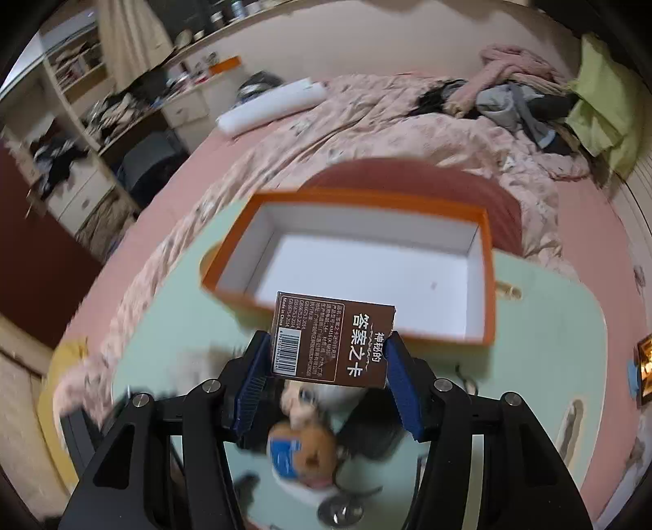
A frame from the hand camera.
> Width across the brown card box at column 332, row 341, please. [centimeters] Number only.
5.0
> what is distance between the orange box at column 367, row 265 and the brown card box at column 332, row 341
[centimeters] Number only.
16.5
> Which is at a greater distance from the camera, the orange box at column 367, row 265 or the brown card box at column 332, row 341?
orange box
